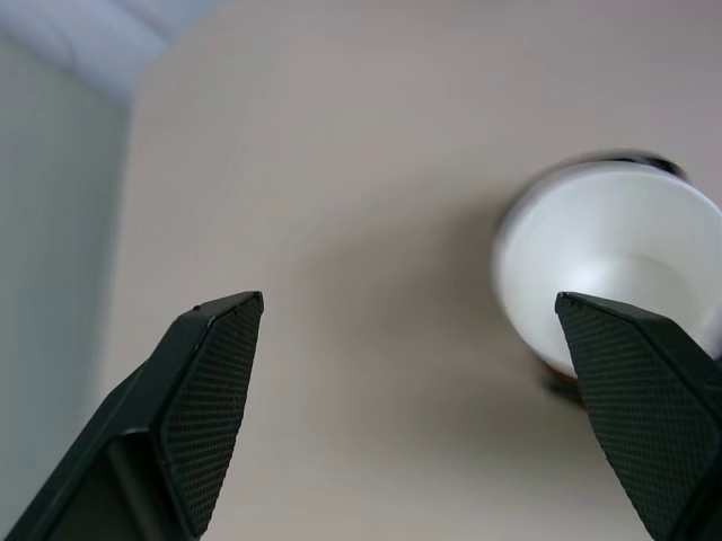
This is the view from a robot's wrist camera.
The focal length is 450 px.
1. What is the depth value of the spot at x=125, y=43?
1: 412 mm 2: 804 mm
2
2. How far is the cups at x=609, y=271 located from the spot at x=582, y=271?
11 mm
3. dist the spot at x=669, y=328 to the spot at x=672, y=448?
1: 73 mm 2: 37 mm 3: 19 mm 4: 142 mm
3
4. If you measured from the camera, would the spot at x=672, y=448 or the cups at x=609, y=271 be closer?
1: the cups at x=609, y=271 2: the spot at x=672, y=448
2
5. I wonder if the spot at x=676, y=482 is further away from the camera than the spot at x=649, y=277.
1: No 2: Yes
1
